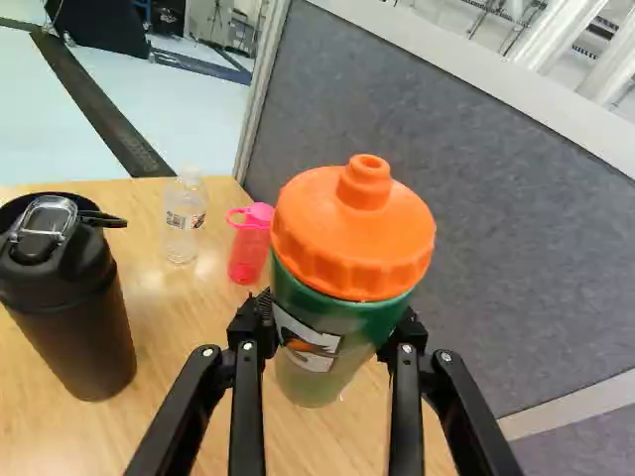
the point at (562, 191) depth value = 29.5 cm
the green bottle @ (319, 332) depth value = 9.5 cm
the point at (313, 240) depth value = 7.3 cm
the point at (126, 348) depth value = 26.7 cm
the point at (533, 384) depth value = 36.9 cm
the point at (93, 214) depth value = 23.9 cm
